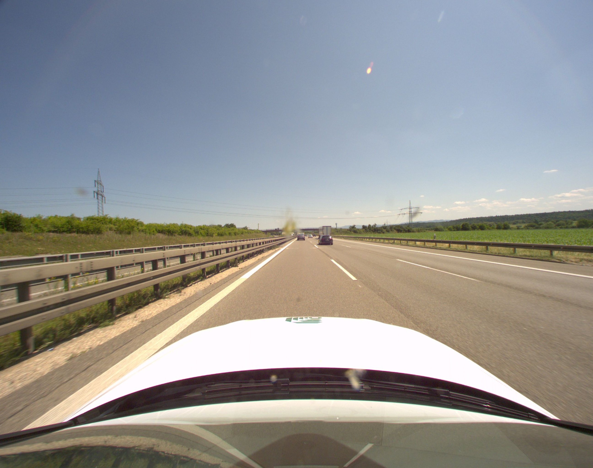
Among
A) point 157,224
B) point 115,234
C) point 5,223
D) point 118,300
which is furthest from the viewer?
point 157,224

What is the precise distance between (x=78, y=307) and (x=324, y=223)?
63242mm

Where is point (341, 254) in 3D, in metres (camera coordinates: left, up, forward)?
(-2.96, -1.56, 16.19)

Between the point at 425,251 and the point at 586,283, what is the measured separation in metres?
11.7

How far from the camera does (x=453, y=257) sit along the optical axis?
42.5 feet

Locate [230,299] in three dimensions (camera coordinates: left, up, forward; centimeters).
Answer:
(167, -155, 525)

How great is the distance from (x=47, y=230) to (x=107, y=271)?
37.4 meters

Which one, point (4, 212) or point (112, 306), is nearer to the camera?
point (112, 306)

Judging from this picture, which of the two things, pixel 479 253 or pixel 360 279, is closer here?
pixel 360 279

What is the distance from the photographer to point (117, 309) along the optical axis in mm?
4362

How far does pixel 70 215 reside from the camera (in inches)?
1222

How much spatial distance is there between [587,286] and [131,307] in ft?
37.0

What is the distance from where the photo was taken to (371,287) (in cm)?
613

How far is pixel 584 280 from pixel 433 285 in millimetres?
4692

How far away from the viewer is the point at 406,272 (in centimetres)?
847

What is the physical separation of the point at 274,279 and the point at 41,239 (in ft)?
114

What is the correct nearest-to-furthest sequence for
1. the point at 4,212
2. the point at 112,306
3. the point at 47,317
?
the point at 47,317 → the point at 112,306 → the point at 4,212

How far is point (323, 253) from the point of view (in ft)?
55.1

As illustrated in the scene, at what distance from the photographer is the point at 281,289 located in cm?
610

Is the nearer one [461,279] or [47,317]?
[47,317]

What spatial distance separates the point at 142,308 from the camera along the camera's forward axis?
4845mm

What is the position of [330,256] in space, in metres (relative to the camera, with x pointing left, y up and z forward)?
(-2.03, -1.56, 14.95)

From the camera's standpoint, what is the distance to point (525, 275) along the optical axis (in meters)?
7.45
